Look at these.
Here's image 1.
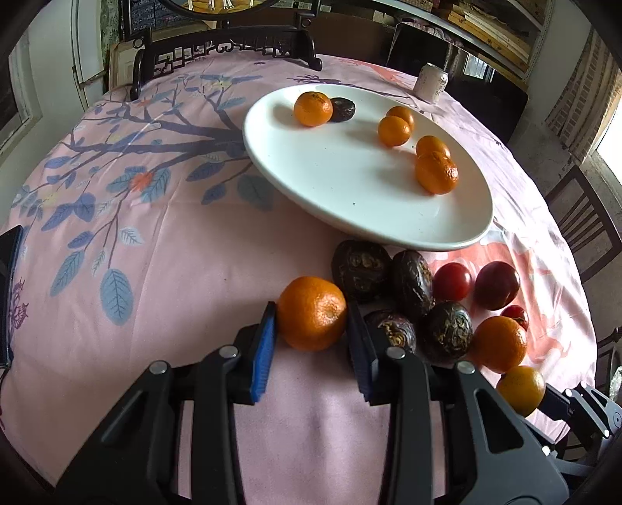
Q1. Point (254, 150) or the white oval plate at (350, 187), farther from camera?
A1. white oval plate at (350, 187)

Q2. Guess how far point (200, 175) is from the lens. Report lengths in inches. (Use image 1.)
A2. 7.1

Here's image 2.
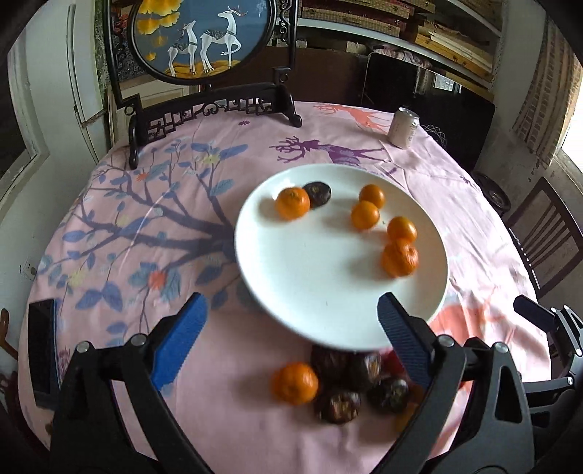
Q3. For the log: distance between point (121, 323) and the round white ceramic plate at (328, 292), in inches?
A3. 9.1

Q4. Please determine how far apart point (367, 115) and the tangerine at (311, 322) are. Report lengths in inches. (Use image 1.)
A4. 10.8

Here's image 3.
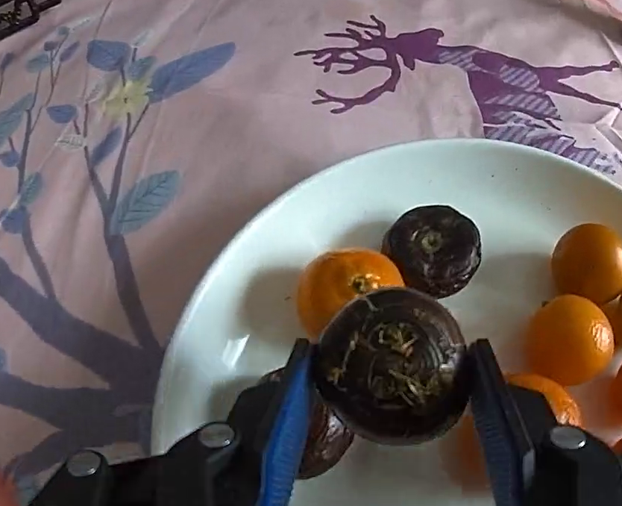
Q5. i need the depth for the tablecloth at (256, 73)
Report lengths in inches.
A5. 10.4

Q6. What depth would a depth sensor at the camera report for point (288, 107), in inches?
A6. 9.7

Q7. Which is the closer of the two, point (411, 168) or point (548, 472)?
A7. point (548, 472)

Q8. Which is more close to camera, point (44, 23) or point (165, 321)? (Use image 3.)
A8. point (165, 321)

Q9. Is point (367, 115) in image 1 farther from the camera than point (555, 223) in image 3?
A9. yes

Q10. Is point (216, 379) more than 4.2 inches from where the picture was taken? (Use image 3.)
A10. yes

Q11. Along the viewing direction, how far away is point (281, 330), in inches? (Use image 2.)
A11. 7.8

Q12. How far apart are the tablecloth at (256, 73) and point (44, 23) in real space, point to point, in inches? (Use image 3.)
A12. 8.9

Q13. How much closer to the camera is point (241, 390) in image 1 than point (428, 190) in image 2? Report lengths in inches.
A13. 11.5

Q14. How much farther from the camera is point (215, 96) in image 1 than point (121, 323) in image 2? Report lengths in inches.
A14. 3.8

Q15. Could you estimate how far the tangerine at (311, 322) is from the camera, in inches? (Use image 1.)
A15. 4.1

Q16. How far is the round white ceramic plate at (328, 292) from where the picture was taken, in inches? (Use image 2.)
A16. 8.8

